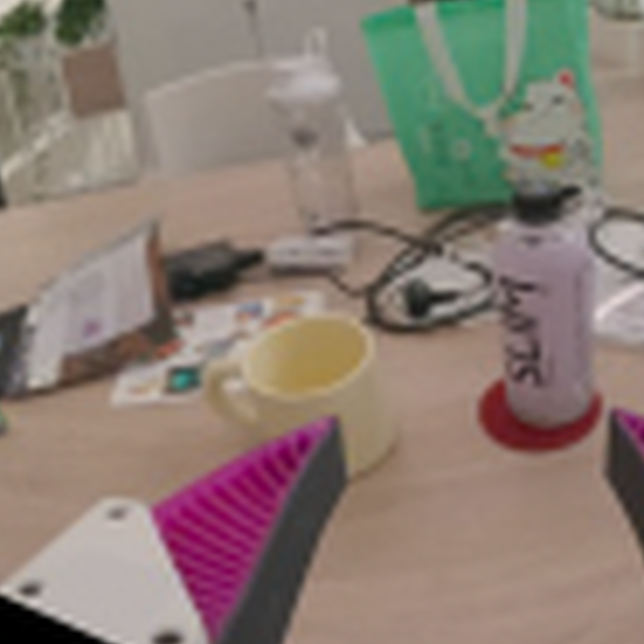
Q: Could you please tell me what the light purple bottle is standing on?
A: The light purple bottle is standing on a round red coaster.
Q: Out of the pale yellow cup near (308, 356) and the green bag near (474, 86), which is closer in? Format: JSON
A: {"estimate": "pale yellow cup"}
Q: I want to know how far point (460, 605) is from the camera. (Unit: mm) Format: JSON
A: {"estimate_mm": 309}
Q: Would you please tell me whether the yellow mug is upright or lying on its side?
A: It is upright.
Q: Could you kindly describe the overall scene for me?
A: A light wooden table holds a cluttered mix of everyday items, including a mug, bottles, a green bag, a black cable and some papers. A gripper with magenta ridged pads reaches in from the bottom of the view. A white chair and some greenery can be seen in the background.
